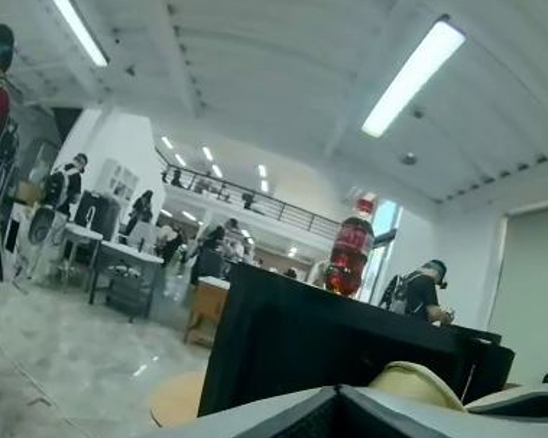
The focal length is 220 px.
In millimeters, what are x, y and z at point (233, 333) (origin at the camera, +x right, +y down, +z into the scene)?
(-46, 114, 206)

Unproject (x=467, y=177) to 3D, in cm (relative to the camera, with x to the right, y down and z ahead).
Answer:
(222.2, -65.0, 202.6)

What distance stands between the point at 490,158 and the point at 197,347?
3753 millimetres

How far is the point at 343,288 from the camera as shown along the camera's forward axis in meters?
0.283

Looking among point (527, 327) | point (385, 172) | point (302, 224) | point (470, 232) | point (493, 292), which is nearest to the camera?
point (527, 327)

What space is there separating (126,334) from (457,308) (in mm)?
3652

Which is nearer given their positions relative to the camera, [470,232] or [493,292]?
[493,292]

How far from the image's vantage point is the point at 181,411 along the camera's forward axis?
1.800 feet

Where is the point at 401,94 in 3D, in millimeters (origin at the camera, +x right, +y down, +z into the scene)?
(840, -948, 1374)

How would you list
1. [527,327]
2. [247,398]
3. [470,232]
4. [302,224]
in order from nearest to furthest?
[247,398] → [527,327] → [470,232] → [302,224]

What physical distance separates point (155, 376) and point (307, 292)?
6.505 ft

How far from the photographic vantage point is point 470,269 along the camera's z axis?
69.80 inches

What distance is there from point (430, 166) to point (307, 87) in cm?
165.7

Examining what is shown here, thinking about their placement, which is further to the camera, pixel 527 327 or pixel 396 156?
pixel 396 156

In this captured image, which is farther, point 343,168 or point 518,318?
point 343,168

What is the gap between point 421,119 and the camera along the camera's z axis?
1.790 m

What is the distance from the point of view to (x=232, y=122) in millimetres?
3040

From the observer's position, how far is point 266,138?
298.8 cm

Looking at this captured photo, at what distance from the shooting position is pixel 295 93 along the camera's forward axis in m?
2.282

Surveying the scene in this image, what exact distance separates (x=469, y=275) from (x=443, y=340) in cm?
249.5

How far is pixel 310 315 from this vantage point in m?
0.215

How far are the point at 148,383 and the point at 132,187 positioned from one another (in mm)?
4515

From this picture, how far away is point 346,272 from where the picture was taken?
0.939 ft
